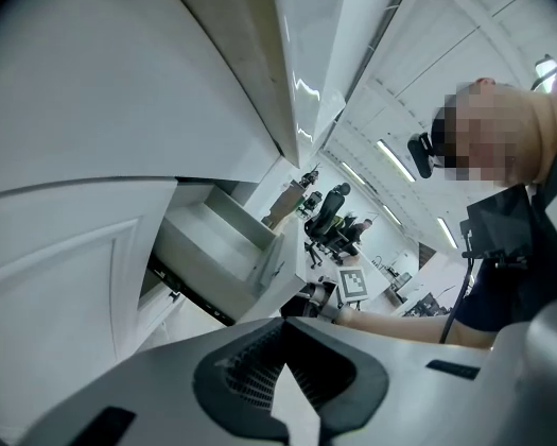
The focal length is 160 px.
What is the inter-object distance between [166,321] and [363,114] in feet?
14.57

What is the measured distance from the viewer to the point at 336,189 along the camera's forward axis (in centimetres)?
214.7

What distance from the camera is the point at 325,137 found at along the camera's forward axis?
5082 millimetres

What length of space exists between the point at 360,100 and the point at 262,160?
3.76 metres

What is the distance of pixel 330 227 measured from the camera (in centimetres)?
219.0

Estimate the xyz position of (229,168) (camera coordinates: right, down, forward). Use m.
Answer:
(-0.066, -0.075, 0.211)

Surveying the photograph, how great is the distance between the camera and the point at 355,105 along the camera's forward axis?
2916mm

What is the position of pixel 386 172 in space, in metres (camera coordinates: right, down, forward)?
(3.339, -1.647, 4.359)

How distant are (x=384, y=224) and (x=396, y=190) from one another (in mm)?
1331

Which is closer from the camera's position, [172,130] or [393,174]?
[172,130]

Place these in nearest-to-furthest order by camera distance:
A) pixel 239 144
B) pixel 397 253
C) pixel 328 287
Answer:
1. pixel 239 144
2. pixel 328 287
3. pixel 397 253

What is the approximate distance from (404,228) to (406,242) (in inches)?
22.42

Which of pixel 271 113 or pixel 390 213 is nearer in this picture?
pixel 271 113

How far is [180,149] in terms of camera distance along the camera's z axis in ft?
0.35

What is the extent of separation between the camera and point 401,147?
112.39 inches

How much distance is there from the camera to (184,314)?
0.62 m

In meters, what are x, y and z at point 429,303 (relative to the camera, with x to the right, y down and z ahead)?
(5.008, 2.530, 3.651)

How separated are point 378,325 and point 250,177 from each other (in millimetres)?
384

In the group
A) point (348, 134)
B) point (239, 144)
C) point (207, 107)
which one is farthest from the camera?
point (348, 134)

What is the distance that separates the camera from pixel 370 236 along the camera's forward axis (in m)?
5.38

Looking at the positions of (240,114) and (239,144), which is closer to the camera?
(240,114)

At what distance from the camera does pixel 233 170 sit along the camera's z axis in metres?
0.23

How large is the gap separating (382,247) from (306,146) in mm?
6436
